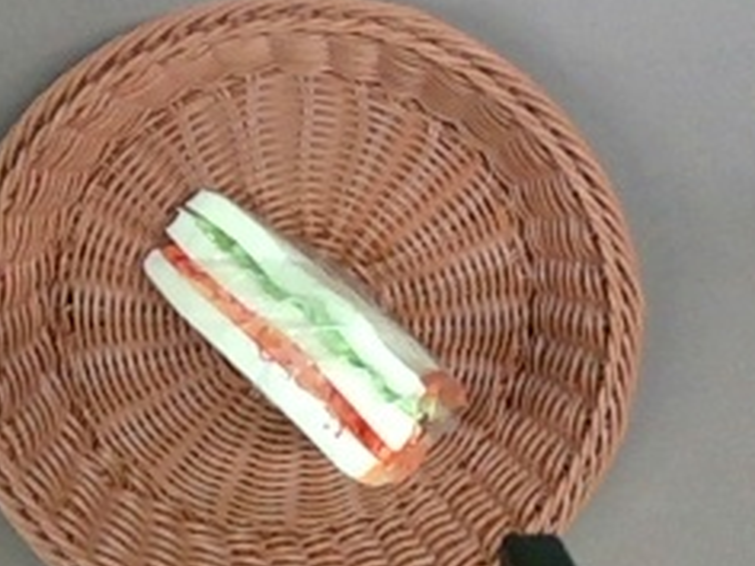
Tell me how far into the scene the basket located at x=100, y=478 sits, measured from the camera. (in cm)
Roughly 56.5 centimetres.

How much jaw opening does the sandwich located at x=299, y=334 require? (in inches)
Maybe 2.1 inches.

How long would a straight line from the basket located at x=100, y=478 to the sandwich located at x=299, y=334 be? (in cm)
Approximately 14.6 centimetres.

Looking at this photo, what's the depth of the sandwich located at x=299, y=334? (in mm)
Depth: 482 millimetres.

